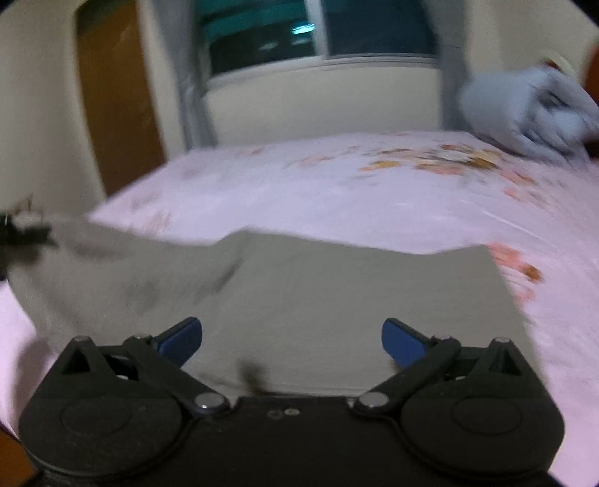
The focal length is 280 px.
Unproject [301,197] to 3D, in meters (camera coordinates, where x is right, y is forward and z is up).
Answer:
(0.012, 0.516, 0.113)

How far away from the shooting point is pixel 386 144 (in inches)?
34.33

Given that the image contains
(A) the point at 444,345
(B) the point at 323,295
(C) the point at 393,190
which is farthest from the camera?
(C) the point at 393,190

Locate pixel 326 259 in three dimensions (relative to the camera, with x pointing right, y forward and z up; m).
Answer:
(0.035, 0.311, -0.002)

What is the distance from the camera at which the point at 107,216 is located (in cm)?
65.9

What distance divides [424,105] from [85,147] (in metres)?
2.742

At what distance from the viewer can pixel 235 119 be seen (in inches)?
65.72

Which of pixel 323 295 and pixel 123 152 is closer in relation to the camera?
pixel 323 295

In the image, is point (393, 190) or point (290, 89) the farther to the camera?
point (290, 89)

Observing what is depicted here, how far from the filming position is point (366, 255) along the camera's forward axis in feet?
1.011

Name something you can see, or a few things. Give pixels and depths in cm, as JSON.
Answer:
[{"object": "pink flowered bed", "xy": [337, 195], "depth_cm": 49.8}]

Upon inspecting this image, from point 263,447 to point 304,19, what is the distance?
2.025 metres

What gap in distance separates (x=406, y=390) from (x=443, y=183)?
534mm

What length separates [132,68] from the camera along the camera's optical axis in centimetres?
147.6

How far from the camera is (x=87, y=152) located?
6.135 ft

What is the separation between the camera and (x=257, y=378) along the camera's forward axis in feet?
0.627

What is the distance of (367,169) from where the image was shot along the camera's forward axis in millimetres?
621

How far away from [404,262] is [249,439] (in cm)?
27.7
